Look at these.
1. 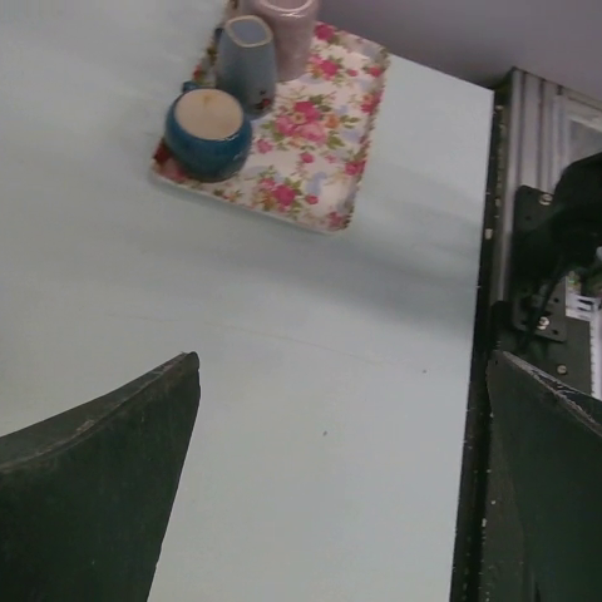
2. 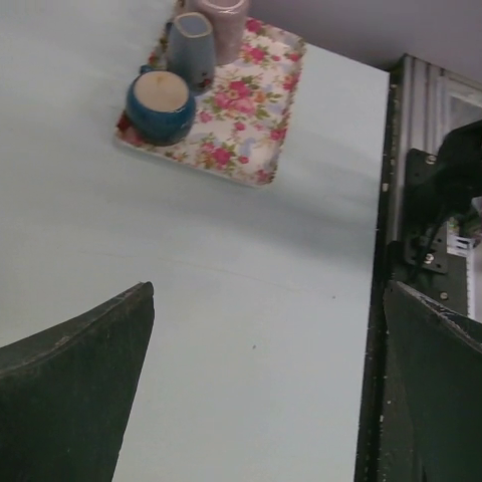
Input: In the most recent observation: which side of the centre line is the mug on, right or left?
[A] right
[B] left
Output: B
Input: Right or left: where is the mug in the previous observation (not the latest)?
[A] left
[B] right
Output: A
